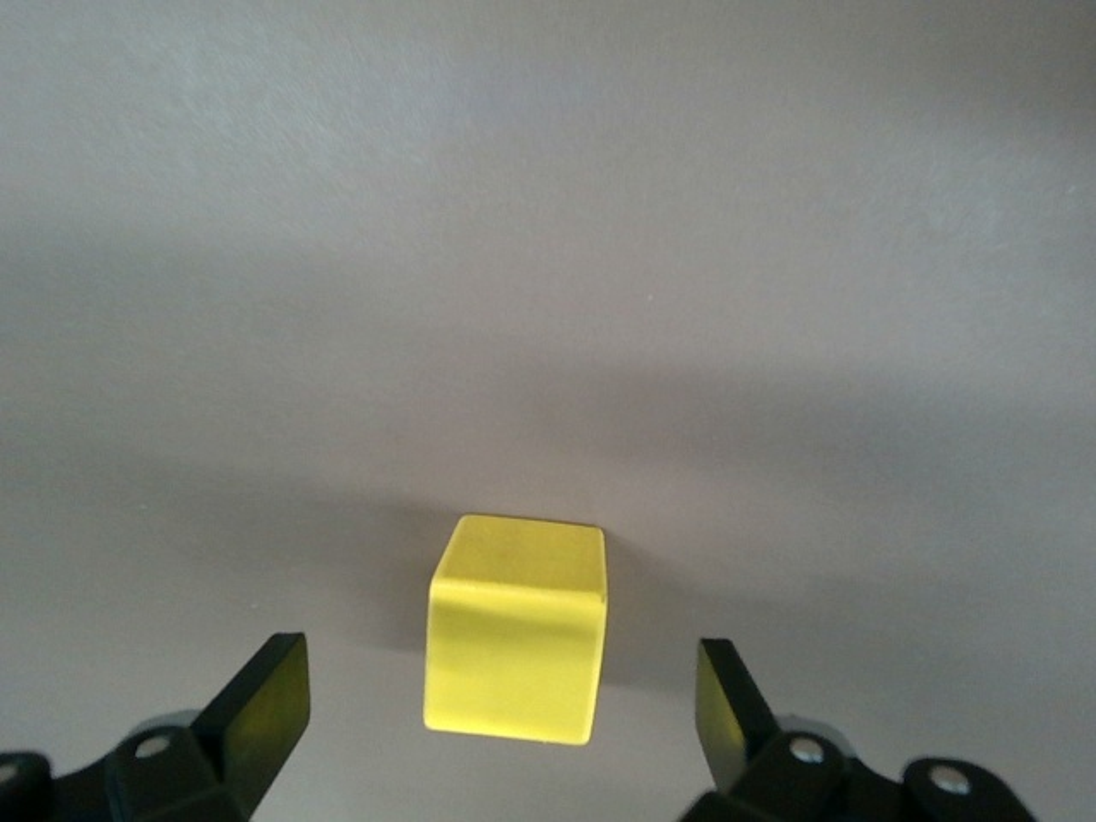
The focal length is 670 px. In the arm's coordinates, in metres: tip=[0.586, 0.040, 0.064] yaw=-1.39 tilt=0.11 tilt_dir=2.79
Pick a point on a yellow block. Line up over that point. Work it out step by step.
Yellow block: pixel (519, 589)
Spot straight below the gripper: (515, 617)
Error right in the picture ≈ 0.001 m
Error up in the picture ≈ 0.006 m
Picture right, in the arm's axes = (cos(yaw), sin(yaw)) = (cos(-1.39), sin(-1.39)) = (0.180, -0.984)
Picture up, in the arm's axes = (-sin(yaw), cos(yaw)) = (0.984, 0.180)
Move = error right * picture right + error up * picture up = 0.001 * (0.180, -0.984) + 0.006 * (0.984, 0.180) = (0.006, 0.000) m
New position = tip + move = (0.586, 0.040) + (0.006, 0.000) = (0.592, 0.040) m
Distance to move = sqrt(0.006^2 + 0.000^2) = 0.006 m
Already lined up (within 0.02 m)? 0.006 < 0.02, so yes
